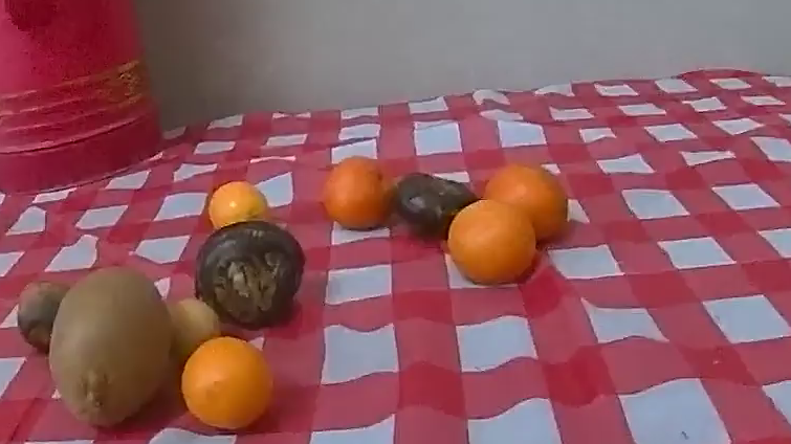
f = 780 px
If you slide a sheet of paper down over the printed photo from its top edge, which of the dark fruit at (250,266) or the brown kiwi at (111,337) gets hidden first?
the dark fruit
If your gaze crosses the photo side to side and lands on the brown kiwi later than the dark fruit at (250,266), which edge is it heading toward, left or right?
left
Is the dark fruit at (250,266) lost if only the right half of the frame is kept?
yes
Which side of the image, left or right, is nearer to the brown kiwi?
left
